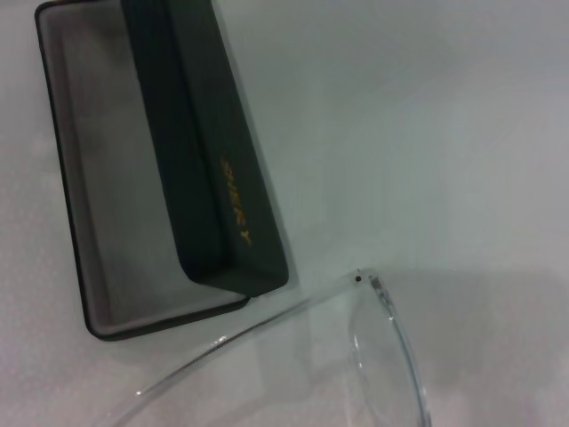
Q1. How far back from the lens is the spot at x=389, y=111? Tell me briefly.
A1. The camera sees the spot at x=389, y=111 at a depth of 28.1 cm.

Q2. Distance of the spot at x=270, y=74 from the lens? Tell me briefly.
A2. The spot at x=270, y=74 appears at a camera distance of 27.9 cm.

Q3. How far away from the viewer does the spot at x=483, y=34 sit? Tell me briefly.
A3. Along the camera's viewing axis, the spot at x=483, y=34 is 31.1 cm out.

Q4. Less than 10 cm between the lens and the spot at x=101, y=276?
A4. No.

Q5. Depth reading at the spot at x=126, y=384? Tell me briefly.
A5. Looking through the camera, the spot at x=126, y=384 is about 22.1 cm away.

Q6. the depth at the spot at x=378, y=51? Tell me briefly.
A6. The spot at x=378, y=51 has a depth from the camera of 29.6 cm.

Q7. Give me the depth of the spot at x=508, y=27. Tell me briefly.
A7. In camera coordinates, the spot at x=508, y=27 has a depth of 31.6 cm.

